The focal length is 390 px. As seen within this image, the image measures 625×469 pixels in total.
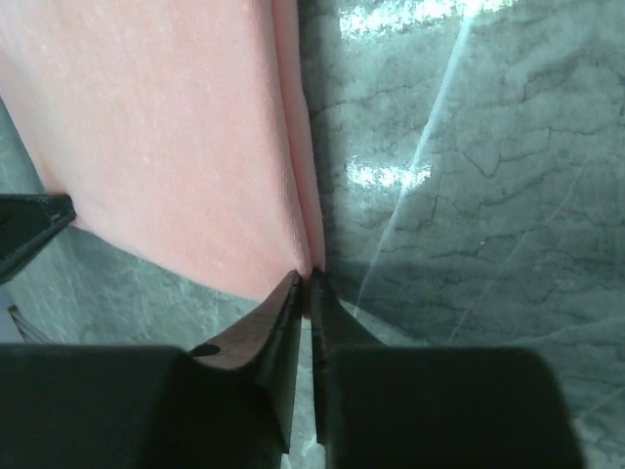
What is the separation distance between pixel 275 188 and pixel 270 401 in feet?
0.228

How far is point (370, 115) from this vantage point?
4.40 inches

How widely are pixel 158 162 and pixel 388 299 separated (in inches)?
4.43

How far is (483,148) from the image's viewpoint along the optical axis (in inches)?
3.81

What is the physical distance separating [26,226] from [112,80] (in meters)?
0.147

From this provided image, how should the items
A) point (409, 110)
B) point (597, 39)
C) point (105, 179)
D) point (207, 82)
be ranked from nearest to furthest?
point (597, 39)
point (409, 110)
point (207, 82)
point (105, 179)

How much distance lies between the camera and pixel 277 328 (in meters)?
0.091

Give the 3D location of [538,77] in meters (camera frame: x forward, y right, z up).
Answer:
(0.084, 0.048, 0.034)

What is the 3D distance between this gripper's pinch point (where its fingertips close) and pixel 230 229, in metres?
0.037

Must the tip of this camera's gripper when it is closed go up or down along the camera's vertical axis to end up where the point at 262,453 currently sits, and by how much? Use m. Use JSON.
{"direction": "down", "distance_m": 0.025}

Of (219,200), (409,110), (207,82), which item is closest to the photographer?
(409,110)

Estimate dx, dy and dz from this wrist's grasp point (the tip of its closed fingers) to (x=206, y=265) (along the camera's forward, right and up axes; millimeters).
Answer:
(31, -48, 3)

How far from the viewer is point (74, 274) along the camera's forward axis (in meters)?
0.346

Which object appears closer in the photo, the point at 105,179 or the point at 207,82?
the point at 207,82

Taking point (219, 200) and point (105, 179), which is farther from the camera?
point (105, 179)

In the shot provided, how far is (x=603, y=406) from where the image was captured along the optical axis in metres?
0.105

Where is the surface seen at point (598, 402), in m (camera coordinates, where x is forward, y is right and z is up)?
(0.106, 0.077, -0.047)

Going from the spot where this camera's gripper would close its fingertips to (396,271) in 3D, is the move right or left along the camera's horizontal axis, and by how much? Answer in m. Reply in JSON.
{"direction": "right", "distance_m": 0.031}

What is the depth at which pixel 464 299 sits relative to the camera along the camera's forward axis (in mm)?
118

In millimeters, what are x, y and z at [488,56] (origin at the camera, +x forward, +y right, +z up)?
(88, 39, 41)

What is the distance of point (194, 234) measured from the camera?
174mm

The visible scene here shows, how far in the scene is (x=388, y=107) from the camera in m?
0.108

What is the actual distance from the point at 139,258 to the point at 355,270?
16.9 centimetres

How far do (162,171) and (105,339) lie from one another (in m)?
0.280

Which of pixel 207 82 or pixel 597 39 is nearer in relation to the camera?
pixel 597 39

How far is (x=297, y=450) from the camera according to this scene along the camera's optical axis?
0.224 metres

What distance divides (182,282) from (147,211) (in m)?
0.053
